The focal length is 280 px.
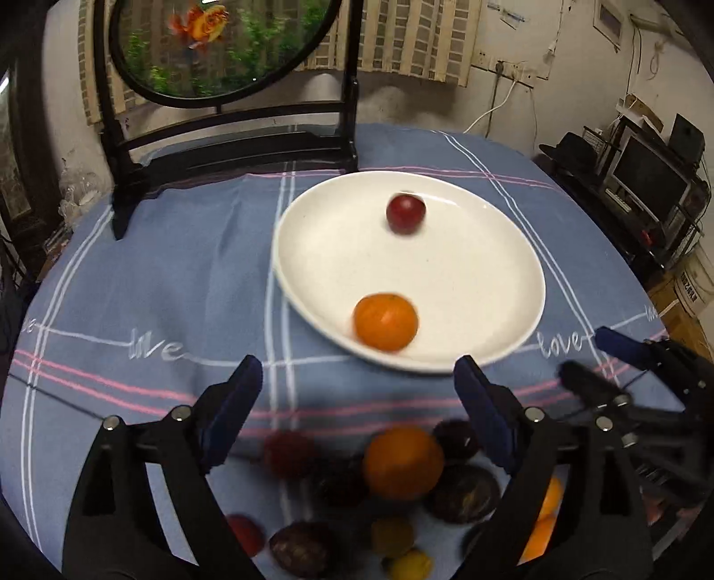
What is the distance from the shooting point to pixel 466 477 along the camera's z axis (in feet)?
0.401

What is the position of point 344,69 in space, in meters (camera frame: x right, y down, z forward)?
(-0.016, -0.270, 0.269)

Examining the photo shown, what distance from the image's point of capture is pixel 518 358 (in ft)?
0.646

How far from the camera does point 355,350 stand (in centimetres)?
16.1

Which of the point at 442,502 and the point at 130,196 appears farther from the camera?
the point at 130,196

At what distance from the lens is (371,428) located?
0.527 feet

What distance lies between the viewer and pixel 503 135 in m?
0.945

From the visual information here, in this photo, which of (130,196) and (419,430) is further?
(130,196)

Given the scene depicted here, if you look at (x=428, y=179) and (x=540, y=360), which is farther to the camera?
(x=428, y=179)

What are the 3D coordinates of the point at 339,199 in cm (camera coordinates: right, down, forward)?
(-1.9, -9.2, 29.2)

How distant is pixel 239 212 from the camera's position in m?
0.292

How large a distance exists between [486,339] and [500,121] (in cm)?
112.7

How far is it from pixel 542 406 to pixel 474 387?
14.5 cm

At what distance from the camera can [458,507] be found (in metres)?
0.111

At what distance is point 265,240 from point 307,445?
197mm

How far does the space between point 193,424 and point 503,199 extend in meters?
0.416

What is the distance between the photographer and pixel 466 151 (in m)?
0.433

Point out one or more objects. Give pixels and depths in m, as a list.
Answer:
- red plum [404,213]: 0.258 m
- mandarin [385,322]: 0.169 m
- white plate [514,250]: 0.258 m
